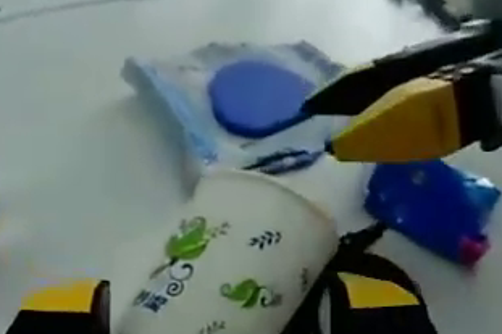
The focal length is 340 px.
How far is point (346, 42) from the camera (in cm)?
43.6
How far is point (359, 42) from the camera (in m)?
0.45
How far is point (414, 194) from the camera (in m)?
0.23
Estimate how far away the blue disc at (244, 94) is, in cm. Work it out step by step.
True size ≈ 7.6 cm
Opposite edges: (211, 83), (300, 115)
Apparent size = √((300 - 211)² + (115 - 83)²) = 95 px
Depth = focal length · true size / apparent size = 340 · 7.6 / 95 = 27.2 cm
